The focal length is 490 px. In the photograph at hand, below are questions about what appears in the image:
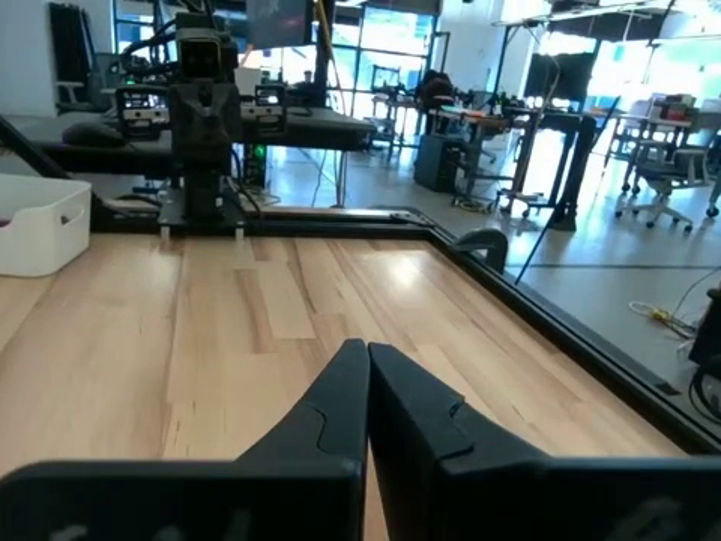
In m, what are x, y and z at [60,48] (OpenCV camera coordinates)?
(-2.666, -1.973, 4.108)

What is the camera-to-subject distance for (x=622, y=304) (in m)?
2.900

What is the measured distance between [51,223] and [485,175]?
14.198ft

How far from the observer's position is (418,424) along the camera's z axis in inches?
2.72

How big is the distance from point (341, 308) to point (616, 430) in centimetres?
28.3

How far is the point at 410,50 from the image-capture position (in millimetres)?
4779

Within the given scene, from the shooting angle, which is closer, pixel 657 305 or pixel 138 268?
pixel 138 268

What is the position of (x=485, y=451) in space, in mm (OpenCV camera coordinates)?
(16, 23, 62)

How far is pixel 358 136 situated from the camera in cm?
113.2

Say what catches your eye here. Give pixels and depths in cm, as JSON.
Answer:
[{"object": "tray", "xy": [26, 233], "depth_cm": 48.7}]

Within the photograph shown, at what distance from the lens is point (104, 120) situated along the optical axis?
103.0 centimetres

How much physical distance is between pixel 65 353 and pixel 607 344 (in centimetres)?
53.2

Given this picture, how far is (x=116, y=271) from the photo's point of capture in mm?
558

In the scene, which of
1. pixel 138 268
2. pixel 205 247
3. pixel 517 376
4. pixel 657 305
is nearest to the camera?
pixel 517 376

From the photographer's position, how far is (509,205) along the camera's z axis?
4413 millimetres

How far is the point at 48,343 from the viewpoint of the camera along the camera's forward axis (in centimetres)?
40.6

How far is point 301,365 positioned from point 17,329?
262 mm

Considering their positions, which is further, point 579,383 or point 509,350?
point 509,350
